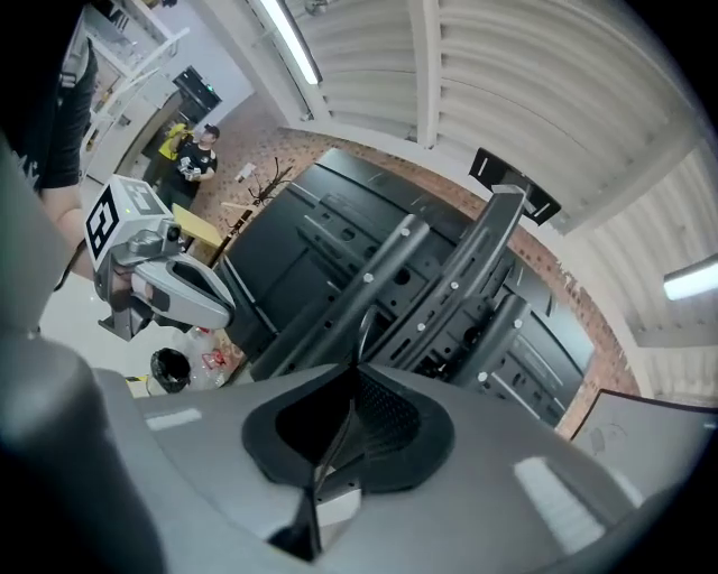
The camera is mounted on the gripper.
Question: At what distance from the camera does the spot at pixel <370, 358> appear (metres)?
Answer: 0.254 m

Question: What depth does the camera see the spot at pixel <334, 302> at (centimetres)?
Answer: 24.8 cm

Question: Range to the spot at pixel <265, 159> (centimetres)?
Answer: 172.2 cm

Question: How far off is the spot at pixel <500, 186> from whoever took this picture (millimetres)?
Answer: 263 mm

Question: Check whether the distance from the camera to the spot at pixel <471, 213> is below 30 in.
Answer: no

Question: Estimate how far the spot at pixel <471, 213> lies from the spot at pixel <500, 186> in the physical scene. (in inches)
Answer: 37.0 in

